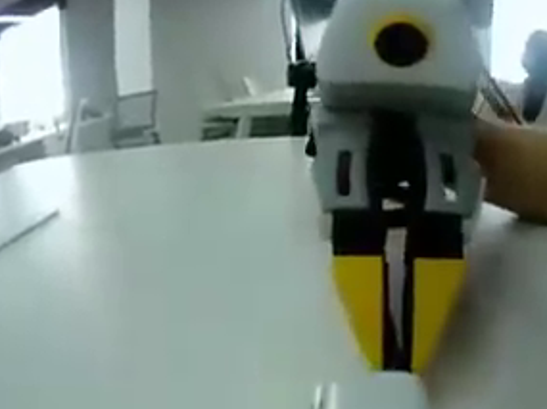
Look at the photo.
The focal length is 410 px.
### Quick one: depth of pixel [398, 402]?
101 millimetres

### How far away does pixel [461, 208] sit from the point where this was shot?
159 millimetres

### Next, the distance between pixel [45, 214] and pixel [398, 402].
511 millimetres

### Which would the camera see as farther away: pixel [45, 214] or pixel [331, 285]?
Pixel [45, 214]

